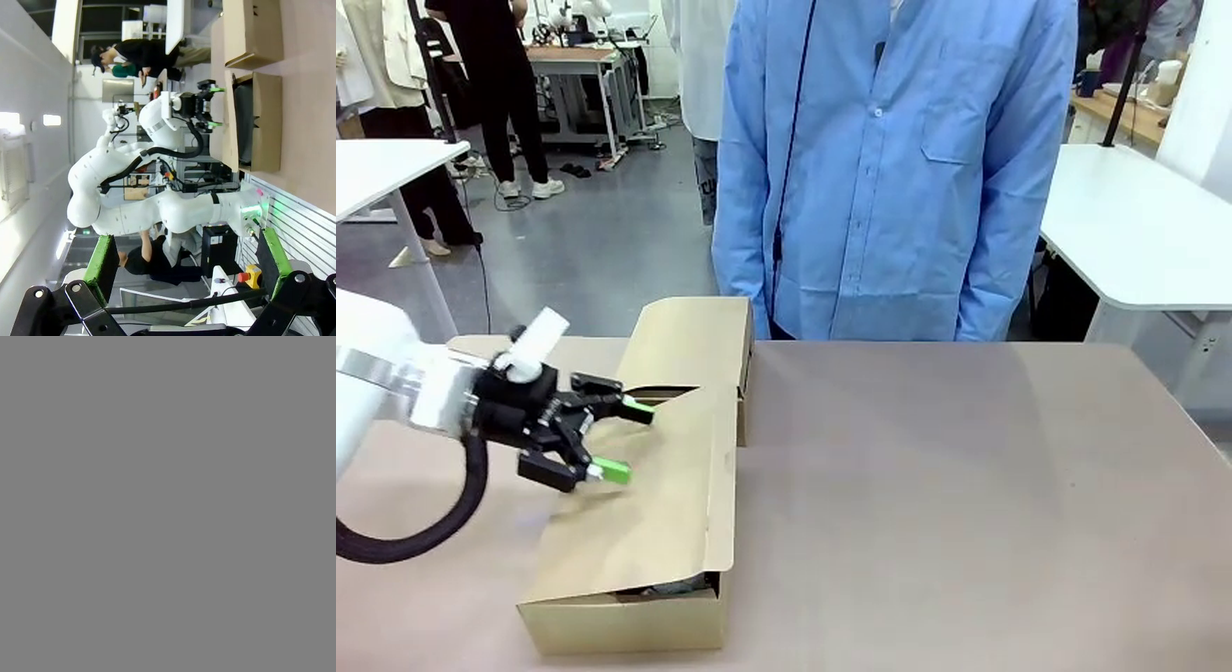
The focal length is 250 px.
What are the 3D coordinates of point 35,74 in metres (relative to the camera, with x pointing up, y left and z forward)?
(1.439, 2.009, 3.357)

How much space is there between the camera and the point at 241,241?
111.3 cm

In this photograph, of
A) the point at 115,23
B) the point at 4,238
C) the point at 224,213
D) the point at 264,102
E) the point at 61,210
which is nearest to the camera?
the point at 264,102

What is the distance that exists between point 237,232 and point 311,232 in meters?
0.35

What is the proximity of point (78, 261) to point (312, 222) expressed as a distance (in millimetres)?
4244

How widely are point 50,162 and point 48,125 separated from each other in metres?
0.64

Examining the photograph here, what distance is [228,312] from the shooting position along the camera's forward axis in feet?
3.14

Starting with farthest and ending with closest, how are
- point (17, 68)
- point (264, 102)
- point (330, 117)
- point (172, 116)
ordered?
point (17, 68), point (172, 116), point (264, 102), point (330, 117)

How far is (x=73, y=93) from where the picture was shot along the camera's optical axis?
211.44 inches

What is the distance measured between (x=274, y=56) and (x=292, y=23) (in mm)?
101

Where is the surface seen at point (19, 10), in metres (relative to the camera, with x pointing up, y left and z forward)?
(2.058, 1.934, 2.485)

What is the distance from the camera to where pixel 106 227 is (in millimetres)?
846

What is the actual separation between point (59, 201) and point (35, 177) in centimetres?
114.7

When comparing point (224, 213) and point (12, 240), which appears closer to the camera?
point (224, 213)

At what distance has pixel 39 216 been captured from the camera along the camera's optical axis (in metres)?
3.40

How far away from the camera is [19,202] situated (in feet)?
9.21

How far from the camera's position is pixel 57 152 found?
4491mm

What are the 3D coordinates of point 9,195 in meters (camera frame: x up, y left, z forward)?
(-0.307, 1.816, 2.527)

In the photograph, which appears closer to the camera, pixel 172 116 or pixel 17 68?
pixel 172 116

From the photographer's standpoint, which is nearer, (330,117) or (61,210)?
(330,117)

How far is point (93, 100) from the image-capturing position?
216.92 inches

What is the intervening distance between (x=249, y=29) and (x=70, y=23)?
17.817ft

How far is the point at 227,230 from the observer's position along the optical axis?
2416mm
